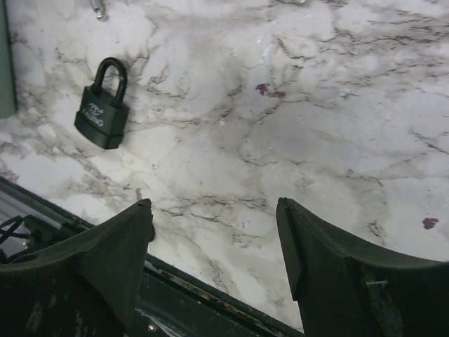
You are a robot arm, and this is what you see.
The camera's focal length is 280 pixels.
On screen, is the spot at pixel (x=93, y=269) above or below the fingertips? below
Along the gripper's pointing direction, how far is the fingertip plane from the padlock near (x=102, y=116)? 5.6 in
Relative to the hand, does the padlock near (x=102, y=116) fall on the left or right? left
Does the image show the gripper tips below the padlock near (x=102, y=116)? yes
